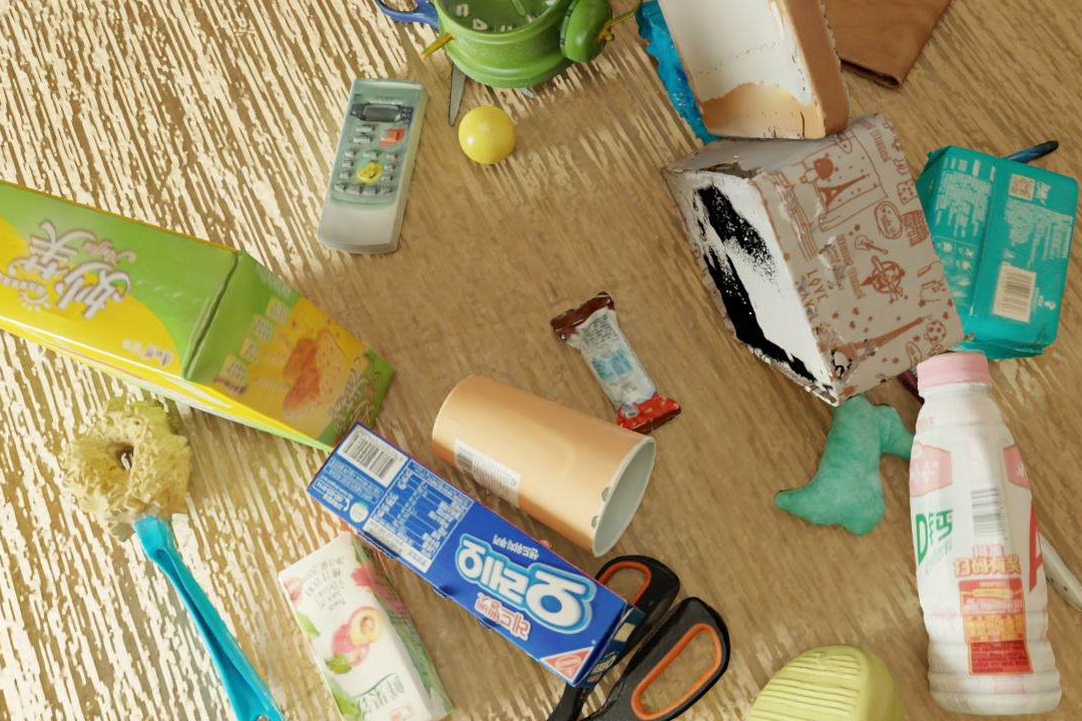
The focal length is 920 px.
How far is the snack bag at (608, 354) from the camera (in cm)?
59.7
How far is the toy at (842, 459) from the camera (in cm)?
56.4
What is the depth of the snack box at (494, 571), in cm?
54.4
